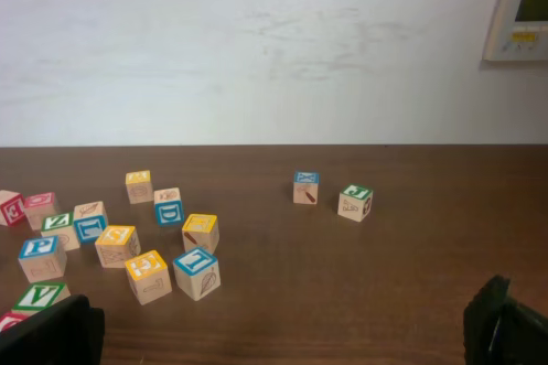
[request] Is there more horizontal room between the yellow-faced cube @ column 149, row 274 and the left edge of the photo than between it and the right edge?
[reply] no
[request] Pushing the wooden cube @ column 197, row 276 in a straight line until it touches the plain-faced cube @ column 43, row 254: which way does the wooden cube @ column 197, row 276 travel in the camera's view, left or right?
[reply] left
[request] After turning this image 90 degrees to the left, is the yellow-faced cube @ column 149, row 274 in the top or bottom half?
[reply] bottom
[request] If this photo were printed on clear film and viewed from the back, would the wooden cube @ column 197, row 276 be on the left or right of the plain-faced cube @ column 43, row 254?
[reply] left
